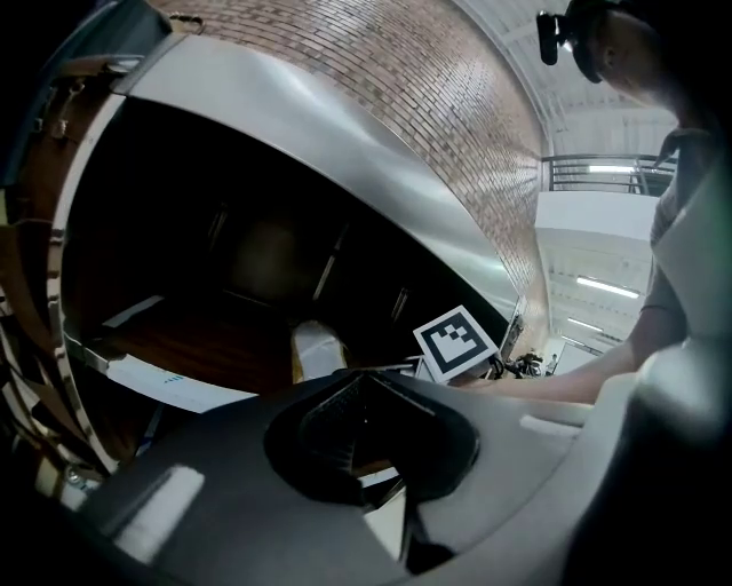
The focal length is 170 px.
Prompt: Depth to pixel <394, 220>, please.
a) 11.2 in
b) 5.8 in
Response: b

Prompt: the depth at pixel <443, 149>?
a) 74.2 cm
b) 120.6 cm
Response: a

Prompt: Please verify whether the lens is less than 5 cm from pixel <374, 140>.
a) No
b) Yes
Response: a

